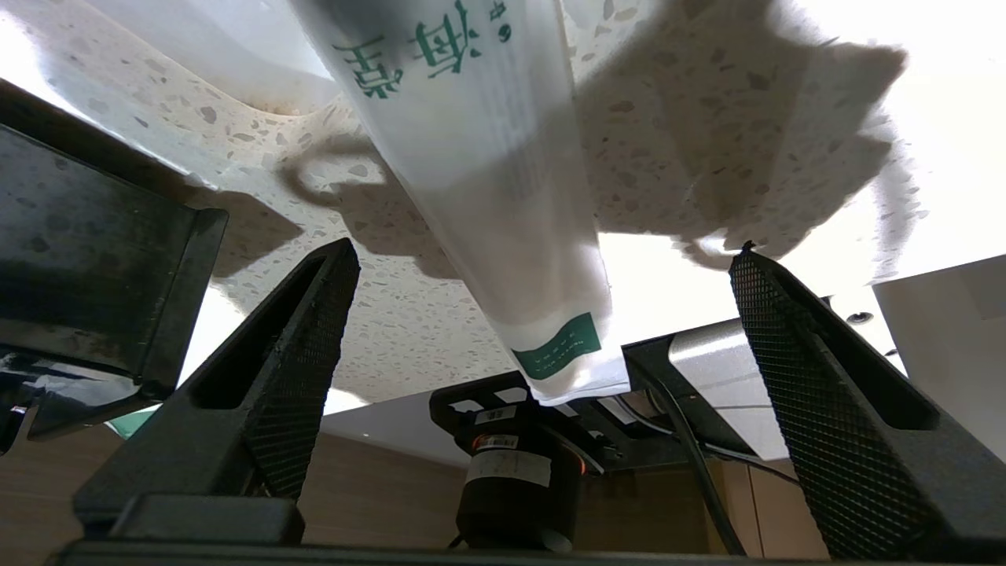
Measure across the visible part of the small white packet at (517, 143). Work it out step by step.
Physical span ≈ 3.6 cm
Opposite edges: (416, 207), (574, 108)
Span in the image = √((574 - 416)² + (207 - 108)²) = 186 px
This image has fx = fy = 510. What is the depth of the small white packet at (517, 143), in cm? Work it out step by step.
Distance = focal length × physical span / span in the image = 510 × 3.6 / 186 = 9.9 cm
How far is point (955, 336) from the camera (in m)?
0.19
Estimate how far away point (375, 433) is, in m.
1.41
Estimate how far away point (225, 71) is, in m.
0.12
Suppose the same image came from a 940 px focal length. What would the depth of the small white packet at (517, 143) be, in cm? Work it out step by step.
Distance = focal length × physical span / span in the image = 940 × 3.6 / 186 = 18.2 cm
